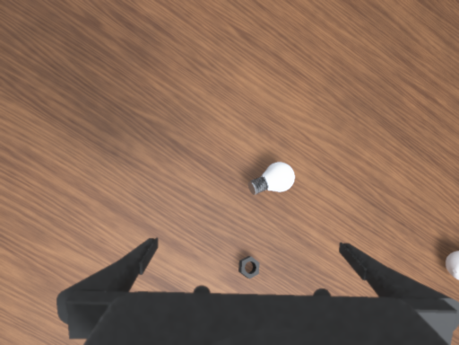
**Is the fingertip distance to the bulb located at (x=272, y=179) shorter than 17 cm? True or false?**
True

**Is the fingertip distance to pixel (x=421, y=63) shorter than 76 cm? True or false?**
True

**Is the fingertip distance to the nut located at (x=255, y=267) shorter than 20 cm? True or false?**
True

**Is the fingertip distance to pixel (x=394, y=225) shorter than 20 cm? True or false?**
False

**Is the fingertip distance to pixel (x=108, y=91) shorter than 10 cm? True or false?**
False

